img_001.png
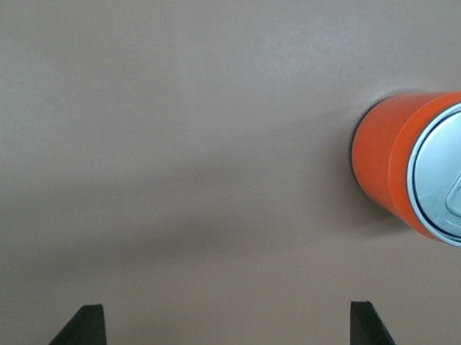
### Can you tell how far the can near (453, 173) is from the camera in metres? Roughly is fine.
0.43 metres

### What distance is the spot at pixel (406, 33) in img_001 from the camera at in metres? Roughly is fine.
0.60 metres

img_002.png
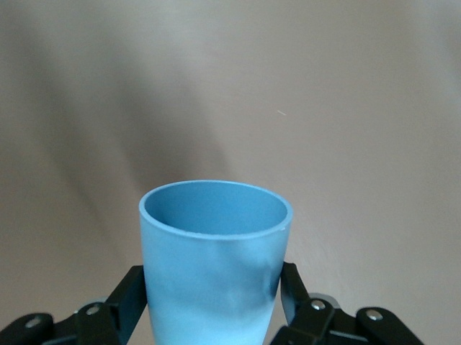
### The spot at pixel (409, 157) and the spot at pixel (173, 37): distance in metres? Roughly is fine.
0.31 metres

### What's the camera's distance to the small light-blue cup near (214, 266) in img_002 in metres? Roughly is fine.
0.12 metres

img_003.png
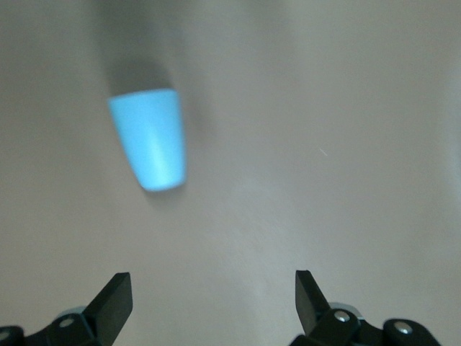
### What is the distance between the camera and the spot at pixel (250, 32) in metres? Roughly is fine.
0.35 metres

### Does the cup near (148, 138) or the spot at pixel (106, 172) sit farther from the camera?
the spot at pixel (106, 172)

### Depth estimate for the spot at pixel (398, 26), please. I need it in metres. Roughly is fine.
0.36 metres

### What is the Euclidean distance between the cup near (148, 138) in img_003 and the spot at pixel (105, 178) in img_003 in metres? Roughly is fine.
0.11 metres

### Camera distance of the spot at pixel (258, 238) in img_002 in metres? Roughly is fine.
0.12 metres

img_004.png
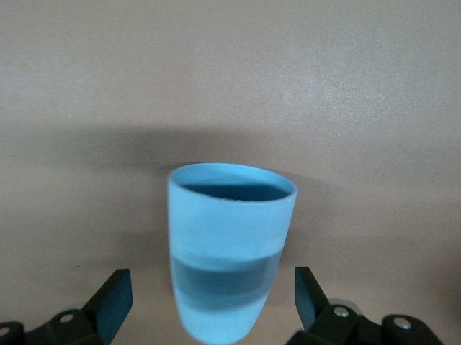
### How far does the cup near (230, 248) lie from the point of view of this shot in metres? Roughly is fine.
0.15 metres

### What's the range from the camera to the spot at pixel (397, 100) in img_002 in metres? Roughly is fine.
0.32 metres

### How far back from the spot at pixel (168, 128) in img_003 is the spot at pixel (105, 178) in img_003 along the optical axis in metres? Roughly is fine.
0.06 metres

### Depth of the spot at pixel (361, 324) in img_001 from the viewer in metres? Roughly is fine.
0.13 metres

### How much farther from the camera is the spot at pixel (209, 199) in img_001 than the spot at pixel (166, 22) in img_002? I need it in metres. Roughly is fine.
0.34 metres

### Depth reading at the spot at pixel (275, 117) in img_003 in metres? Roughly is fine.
0.36 metres

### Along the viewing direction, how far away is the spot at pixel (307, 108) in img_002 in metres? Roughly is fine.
0.32 metres

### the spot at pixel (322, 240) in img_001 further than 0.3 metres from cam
yes

